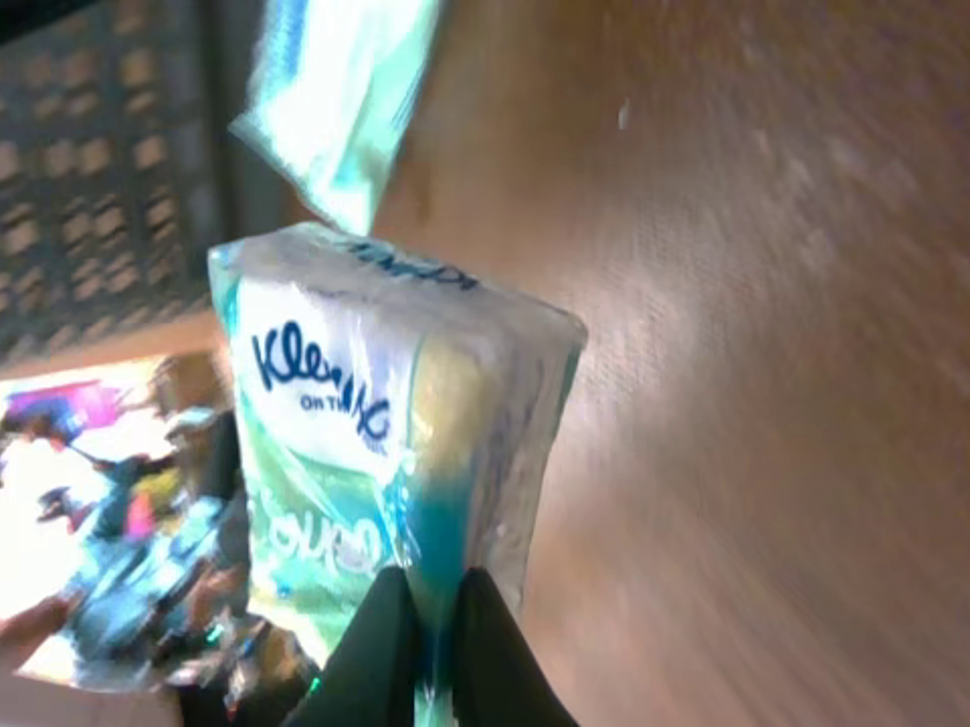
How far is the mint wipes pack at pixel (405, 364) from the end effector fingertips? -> Approximately 37 millimeters.
